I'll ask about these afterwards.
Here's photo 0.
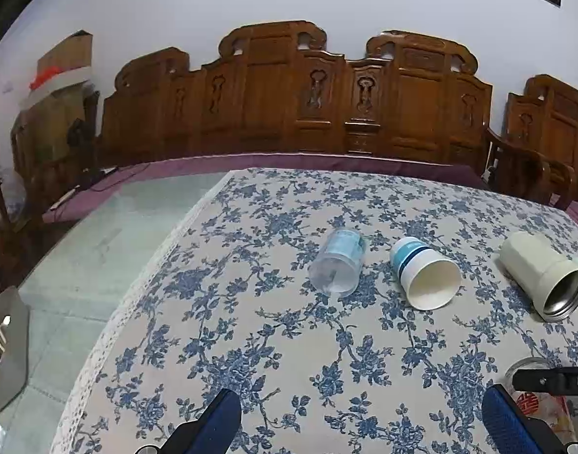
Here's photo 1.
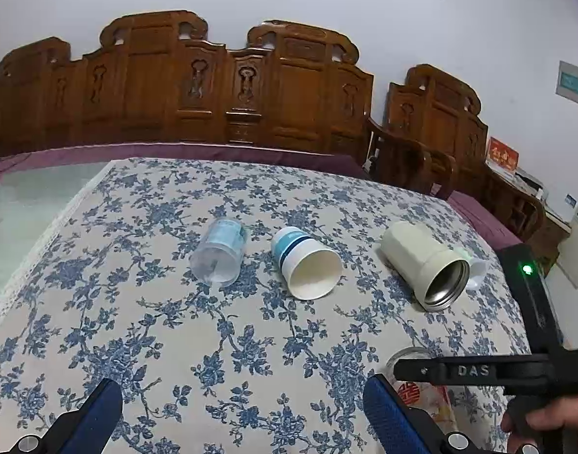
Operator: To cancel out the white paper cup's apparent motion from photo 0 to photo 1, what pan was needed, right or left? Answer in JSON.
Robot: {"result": "left"}
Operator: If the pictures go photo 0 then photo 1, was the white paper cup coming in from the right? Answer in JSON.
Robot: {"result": "yes"}
